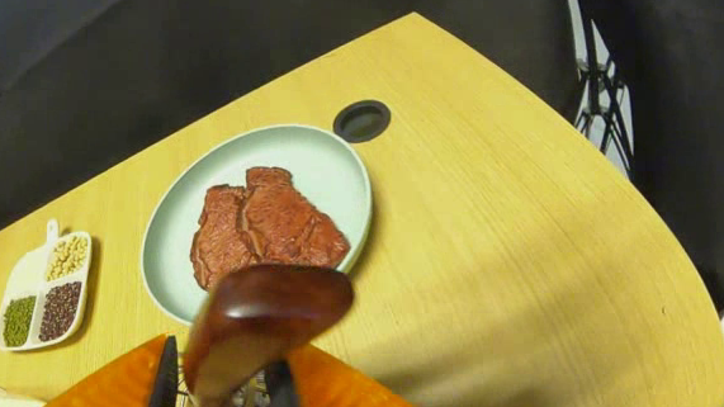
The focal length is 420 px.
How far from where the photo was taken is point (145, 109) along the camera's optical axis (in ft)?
1.626

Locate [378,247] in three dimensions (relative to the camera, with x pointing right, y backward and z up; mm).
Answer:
(13, -286, -35)

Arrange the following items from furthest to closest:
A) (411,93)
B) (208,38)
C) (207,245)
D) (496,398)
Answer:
(208,38) > (411,93) > (207,245) > (496,398)

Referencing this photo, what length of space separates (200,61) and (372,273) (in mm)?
407

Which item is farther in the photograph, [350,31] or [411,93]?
[350,31]

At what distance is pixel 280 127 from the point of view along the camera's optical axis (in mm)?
355

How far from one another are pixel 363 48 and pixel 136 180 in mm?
324

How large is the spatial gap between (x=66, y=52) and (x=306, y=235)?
0.431 m

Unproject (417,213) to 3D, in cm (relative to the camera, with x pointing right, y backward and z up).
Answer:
(4.1, -29.3, -0.9)

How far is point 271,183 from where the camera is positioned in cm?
32.8

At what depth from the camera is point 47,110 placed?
0.427 m

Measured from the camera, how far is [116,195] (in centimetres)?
41.5

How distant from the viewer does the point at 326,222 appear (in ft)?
0.955

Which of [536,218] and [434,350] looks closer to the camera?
[434,350]

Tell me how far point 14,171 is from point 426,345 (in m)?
0.633

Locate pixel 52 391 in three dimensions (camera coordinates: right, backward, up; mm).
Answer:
(-260, -258, -214)

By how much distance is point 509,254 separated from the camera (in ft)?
0.832

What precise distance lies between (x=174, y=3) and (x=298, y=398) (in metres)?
0.515

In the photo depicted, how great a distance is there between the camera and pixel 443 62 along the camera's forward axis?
383 mm

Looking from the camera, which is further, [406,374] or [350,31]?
[350,31]

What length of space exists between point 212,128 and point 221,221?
0.176 m

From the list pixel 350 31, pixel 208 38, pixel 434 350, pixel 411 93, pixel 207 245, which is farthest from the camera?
pixel 350 31

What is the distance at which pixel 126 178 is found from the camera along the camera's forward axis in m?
0.432
